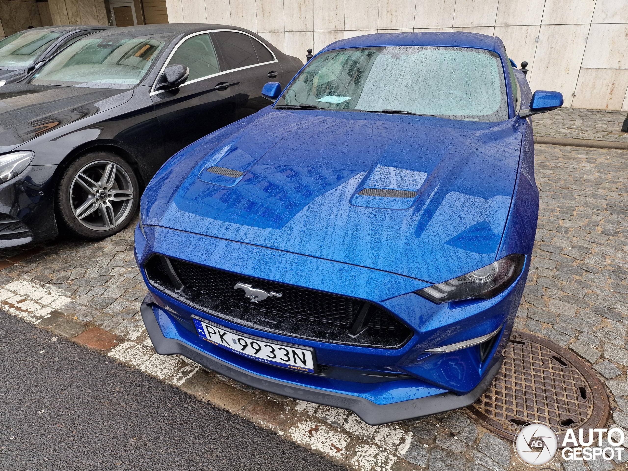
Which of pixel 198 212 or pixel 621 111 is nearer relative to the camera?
pixel 198 212

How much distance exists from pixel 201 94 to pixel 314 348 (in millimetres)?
3399

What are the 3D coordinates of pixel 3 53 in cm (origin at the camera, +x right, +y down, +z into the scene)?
(-449, -263, 616)

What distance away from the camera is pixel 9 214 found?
3.02 meters

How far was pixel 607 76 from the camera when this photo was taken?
7.93 m

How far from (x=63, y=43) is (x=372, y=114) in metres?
5.51

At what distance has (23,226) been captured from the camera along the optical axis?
3.11 m

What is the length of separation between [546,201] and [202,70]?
12.3 ft

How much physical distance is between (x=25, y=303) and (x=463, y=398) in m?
2.89

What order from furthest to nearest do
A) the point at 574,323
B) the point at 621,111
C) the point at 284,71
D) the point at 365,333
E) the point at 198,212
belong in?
the point at 621,111
the point at 284,71
the point at 574,323
the point at 198,212
the point at 365,333

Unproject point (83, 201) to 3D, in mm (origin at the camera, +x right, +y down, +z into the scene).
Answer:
(-1910, -285, 3523)

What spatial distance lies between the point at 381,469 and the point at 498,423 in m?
0.59

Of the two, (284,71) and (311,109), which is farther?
(284,71)

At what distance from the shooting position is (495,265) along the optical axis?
1.58 m

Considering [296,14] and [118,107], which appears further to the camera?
[296,14]

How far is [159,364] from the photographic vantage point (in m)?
2.39

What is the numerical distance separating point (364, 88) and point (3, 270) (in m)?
3.12

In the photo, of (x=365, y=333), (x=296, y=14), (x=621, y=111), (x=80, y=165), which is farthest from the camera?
(x=296, y=14)

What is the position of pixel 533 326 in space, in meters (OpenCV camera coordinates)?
(1.33, 0.56, 2.59)

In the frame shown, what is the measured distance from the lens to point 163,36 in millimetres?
4277

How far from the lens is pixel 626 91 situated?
788 centimetres

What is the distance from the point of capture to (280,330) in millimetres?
1653

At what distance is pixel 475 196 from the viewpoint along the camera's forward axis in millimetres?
1823
